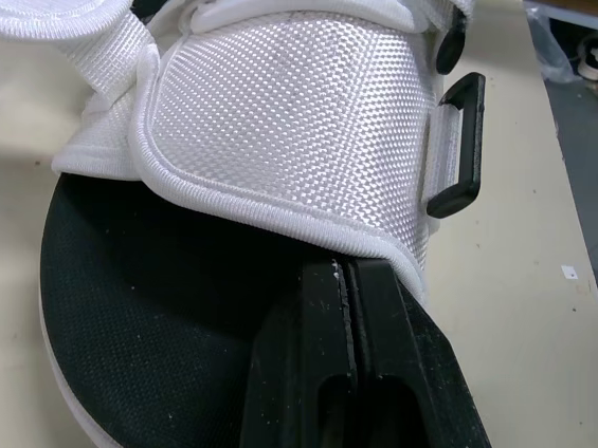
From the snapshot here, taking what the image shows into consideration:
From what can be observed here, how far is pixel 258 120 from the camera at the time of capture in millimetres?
85

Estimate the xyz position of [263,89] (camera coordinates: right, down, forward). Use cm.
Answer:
(-0.8, -2.9, 8.9)

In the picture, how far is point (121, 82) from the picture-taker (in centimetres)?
10.7

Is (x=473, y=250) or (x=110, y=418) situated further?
(x=473, y=250)

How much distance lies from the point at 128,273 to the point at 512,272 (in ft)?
0.384

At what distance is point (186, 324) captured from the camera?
95 millimetres

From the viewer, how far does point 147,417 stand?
0.080m

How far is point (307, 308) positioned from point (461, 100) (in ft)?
0.224

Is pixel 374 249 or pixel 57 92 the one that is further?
pixel 57 92

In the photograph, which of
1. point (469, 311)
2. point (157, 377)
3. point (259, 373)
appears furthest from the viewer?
point (469, 311)

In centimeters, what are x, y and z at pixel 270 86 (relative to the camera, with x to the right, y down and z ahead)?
(-0.6, -3.0, 8.9)

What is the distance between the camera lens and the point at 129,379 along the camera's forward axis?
0.083m

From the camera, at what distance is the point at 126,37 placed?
0.345ft

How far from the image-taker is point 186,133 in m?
0.088

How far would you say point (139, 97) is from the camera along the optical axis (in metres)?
0.100

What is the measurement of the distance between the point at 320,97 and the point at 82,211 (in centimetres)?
6.7

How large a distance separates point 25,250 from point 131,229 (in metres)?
0.041

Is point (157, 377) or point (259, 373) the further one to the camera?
point (157, 377)

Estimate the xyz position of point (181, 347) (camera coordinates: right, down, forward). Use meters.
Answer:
(-0.026, 0.027, 0.092)

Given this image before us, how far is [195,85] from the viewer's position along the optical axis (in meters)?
0.094

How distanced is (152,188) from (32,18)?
1.82 inches

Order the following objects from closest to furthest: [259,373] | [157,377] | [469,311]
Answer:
[259,373] < [157,377] < [469,311]

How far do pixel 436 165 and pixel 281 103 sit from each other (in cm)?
3.9
